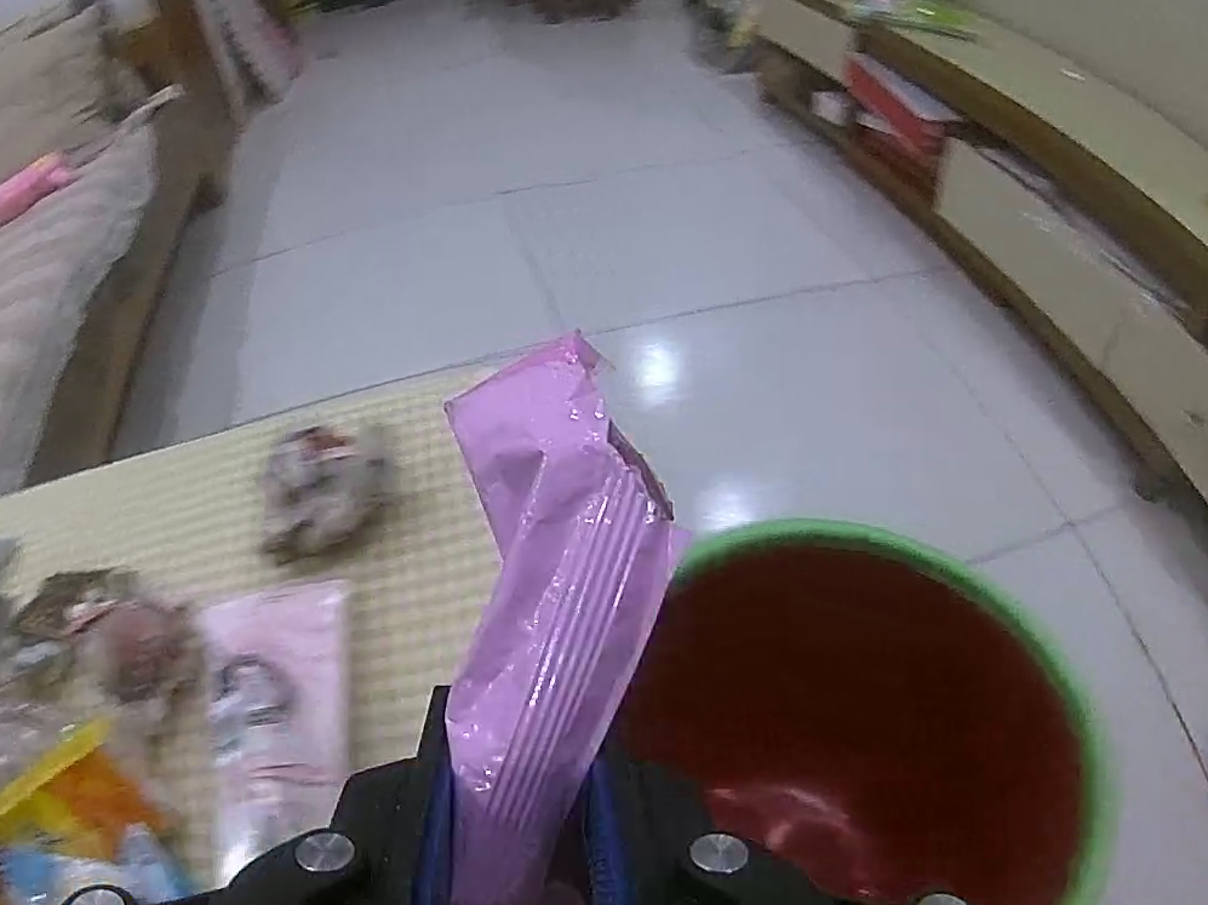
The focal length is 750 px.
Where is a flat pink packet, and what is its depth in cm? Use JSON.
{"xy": [279, 685], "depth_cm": 30.2}
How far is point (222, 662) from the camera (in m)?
0.325
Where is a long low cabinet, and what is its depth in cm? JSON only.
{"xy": [1091, 200], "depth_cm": 76.5}
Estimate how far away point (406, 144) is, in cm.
181.8
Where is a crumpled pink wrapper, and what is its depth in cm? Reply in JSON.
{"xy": [557, 636], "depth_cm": 10.2}
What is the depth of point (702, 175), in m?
1.485
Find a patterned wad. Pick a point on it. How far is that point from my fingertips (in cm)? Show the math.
Where the fingertips would meet: pixel (527, 737), depth ~ 12.9 cm
Patterned wad: pixel (327, 479), depth ~ 36.9 cm
Ahead = object depth - fingertip depth = 36.9 - 12.9 = 24.0 cm
Right of the fingertips ~ -9.9 cm
Down from the fingertips ~ -6.3 cm
Straight-line distance = sqrt(ahead**2 + right**2 + down**2) = sqrt(24.0**2 + (-9.9)**2 + (-6.3)**2) = 26.7 cm
